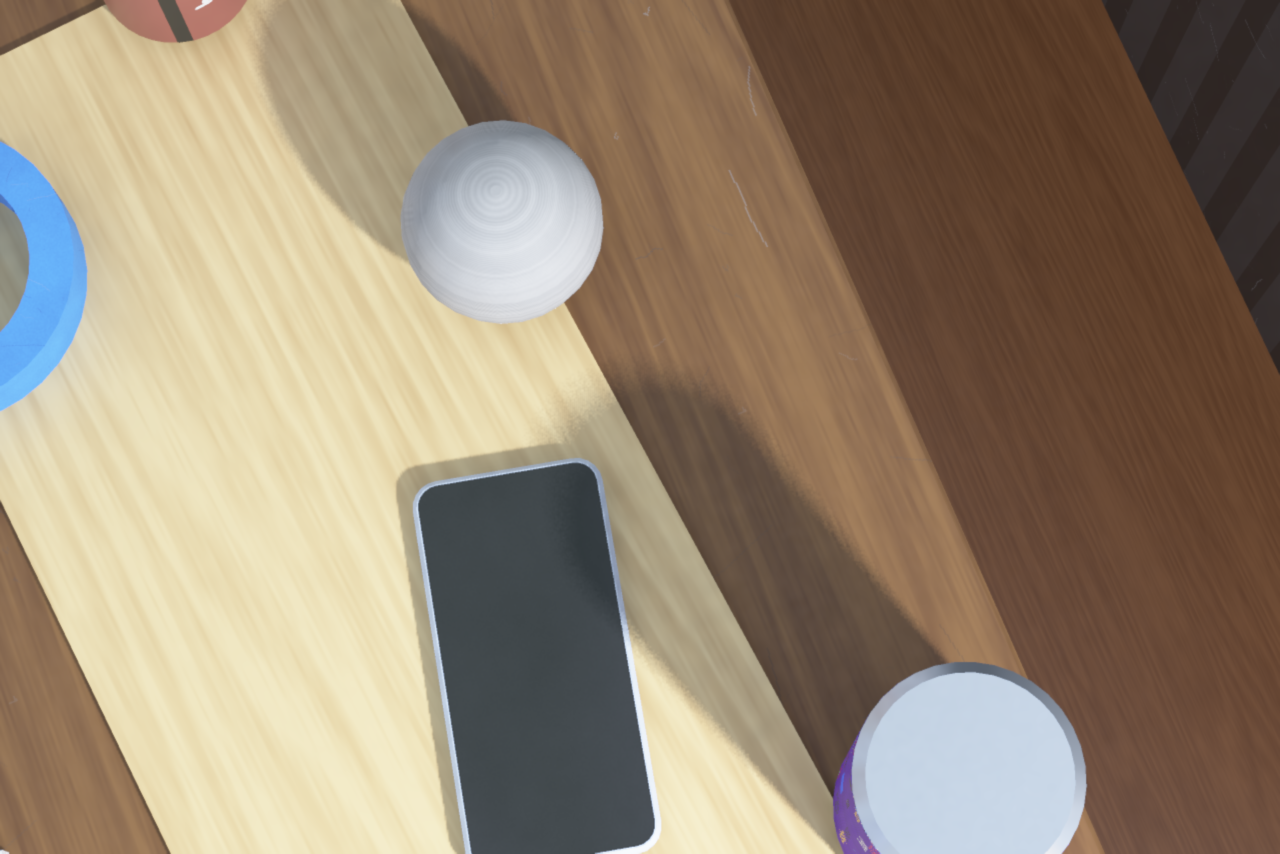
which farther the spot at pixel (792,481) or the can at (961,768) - The spot at pixel (792,481).
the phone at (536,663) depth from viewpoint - 0.97 m.
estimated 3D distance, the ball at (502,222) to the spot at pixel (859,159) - 0.85 m.
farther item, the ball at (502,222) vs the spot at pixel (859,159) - The spot at pixel (859,159).
